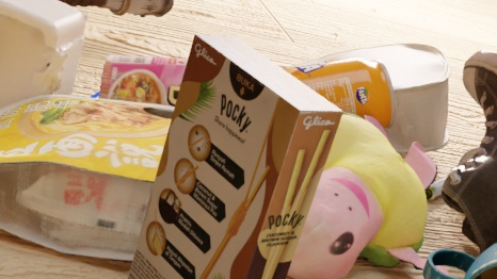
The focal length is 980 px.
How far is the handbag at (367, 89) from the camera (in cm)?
106.0
